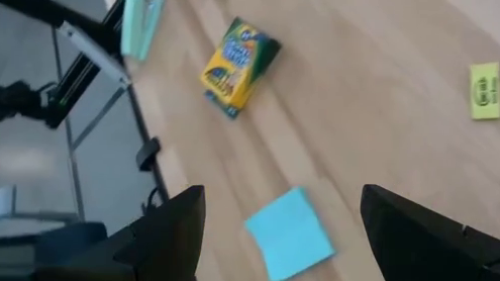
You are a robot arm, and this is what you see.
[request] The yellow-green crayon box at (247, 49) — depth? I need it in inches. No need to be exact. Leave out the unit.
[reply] 16
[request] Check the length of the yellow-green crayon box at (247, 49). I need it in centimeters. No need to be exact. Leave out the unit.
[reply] 12
